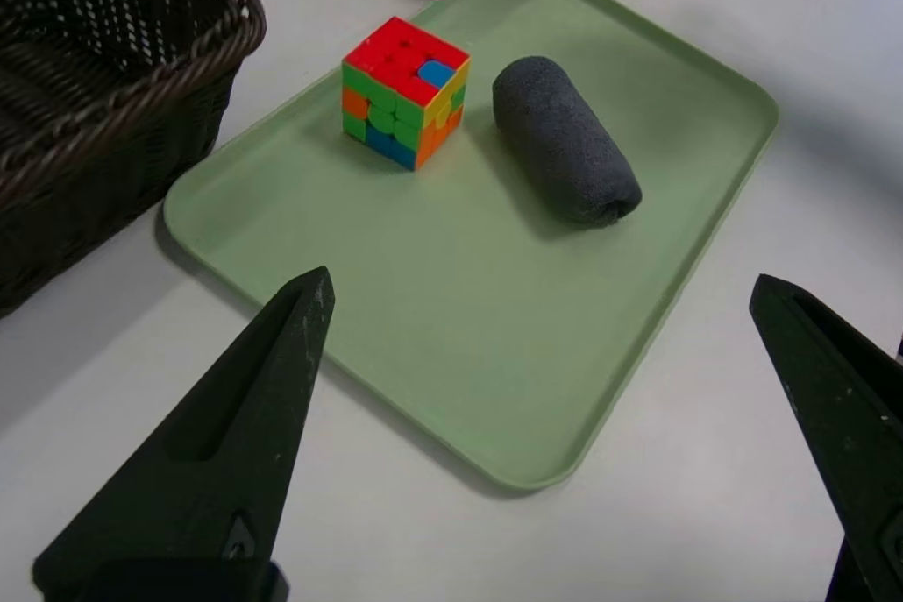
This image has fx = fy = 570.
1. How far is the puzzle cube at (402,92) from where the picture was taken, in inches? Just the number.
12.3
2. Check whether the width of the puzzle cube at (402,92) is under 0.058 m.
No
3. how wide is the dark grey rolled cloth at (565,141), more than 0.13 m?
No
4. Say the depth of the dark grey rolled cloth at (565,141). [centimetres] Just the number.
33.5
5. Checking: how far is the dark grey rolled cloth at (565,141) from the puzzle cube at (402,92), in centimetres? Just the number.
9.8
